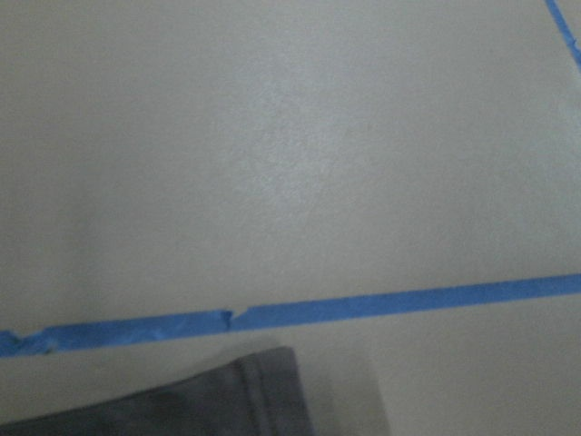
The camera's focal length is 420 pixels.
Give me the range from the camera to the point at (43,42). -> I'd estimate 219 millimetres.
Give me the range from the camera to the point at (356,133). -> I'd estimate 238 millimetres.
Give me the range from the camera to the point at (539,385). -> I'd estimate 197 millimetres.
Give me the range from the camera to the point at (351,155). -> I'd estimate 230 millimetres.
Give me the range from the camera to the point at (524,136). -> I'd estimate 265 millimetres.
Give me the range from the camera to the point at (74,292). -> I'd estimate 170 millimetres.
